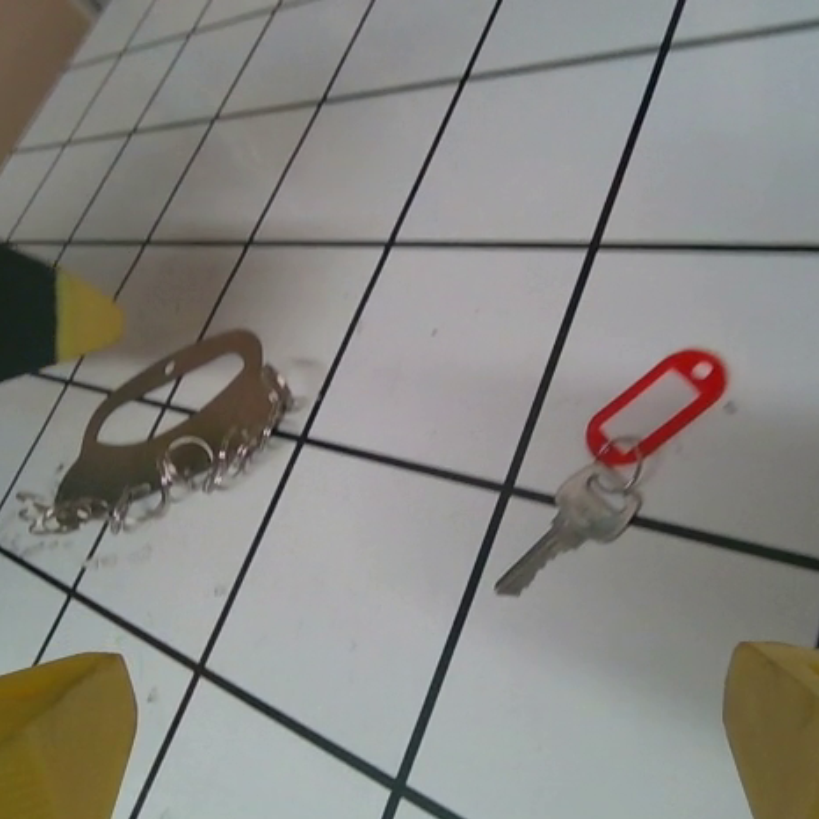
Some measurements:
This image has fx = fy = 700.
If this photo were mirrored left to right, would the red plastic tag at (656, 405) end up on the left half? yes
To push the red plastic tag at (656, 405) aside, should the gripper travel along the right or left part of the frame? right
